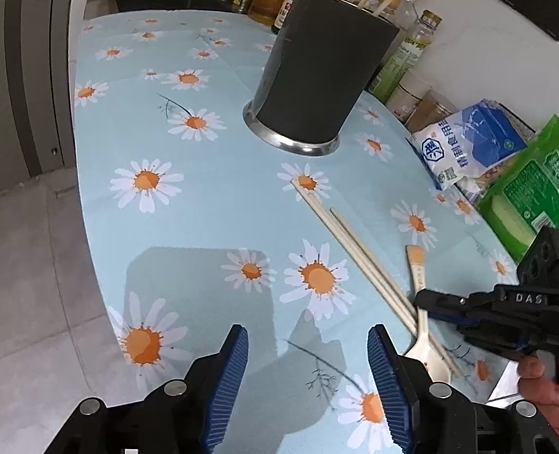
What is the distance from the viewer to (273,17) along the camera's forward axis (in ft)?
2.016

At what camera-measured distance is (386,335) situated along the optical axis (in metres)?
0.104

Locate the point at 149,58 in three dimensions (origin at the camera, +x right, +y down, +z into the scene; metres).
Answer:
(-0.197, -0.254, 0.368)

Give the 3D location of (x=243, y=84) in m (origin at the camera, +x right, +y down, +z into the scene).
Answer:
(-0.053, -0.199, 0.383)

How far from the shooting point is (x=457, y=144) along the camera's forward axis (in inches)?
15.30

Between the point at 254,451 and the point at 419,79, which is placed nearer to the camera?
the point at 254,451

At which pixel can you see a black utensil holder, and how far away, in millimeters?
(323, 63), 244 millimeters

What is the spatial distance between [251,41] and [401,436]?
627mm

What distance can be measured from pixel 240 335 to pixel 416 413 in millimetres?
71

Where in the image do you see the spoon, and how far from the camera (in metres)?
(422, 326), 0.220 metres

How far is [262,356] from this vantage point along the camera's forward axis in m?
0.177

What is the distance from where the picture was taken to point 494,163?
352 millimetres

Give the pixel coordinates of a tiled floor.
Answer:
[6, 282]

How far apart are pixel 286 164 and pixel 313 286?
0.440 ft

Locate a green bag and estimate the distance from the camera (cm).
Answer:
(547,185), 30.0 cm

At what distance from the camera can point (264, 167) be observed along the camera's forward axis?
286mm

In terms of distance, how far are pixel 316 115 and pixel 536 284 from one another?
27.5cm

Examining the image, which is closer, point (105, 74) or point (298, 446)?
point (298, 446)

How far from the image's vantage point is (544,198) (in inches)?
12.07

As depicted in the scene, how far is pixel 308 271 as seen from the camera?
0.228 m

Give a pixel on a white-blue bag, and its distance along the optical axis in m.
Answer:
(470, 141), 0.379 m

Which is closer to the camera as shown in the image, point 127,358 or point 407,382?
point 407,382
